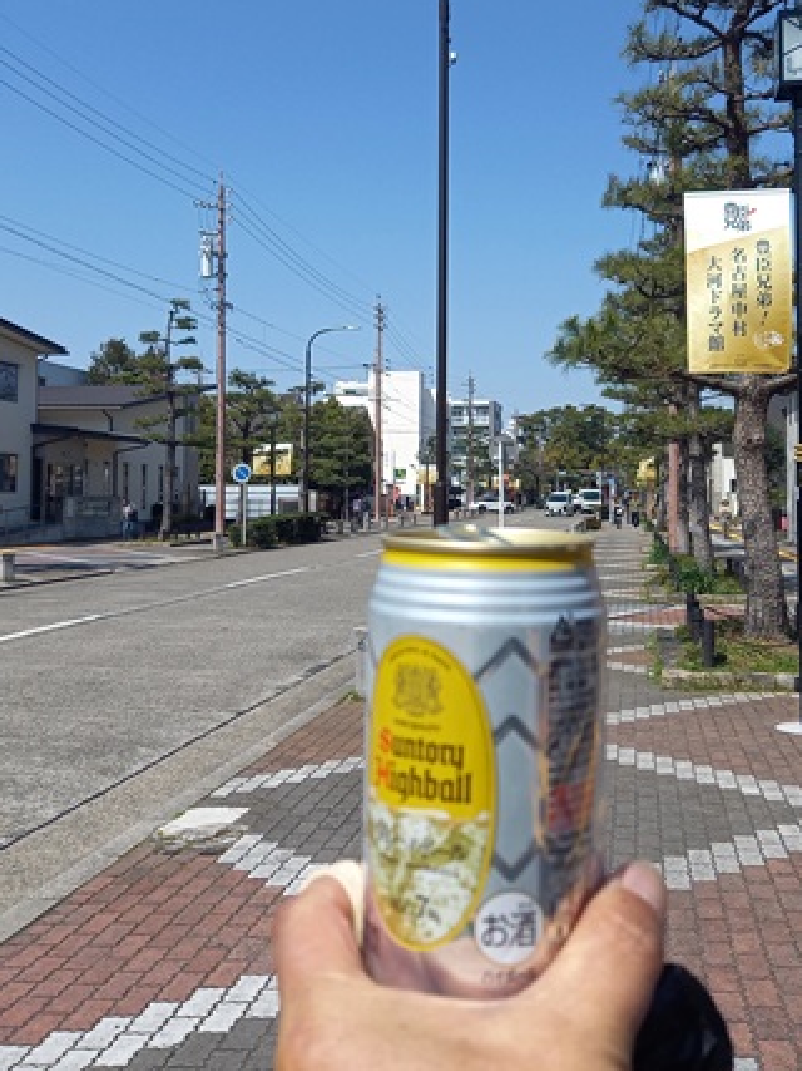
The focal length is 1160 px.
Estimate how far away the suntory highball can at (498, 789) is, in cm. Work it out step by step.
Opposite edges: (488, 528), (476, 999)
Physical size ≈ 13.1 cm
Size in the image = √((488 - 476)² + (999 - 528)²) = 471 px
Distance = focal length · physical size / size in the image = 1160 · 13.1 / 471 = 32.3 cm
